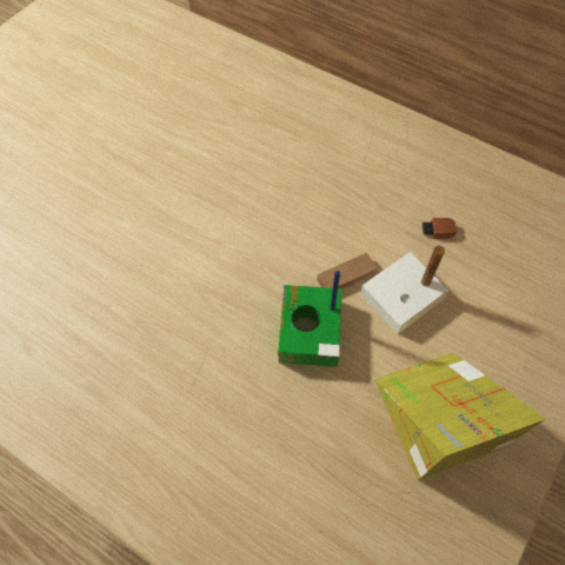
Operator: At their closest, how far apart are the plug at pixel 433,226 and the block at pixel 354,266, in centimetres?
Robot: 6.5
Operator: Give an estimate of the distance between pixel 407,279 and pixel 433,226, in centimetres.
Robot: 7.6
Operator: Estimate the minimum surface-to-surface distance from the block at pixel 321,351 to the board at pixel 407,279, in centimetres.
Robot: 2.2
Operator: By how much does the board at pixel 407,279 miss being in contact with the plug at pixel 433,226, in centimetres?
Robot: 3.6
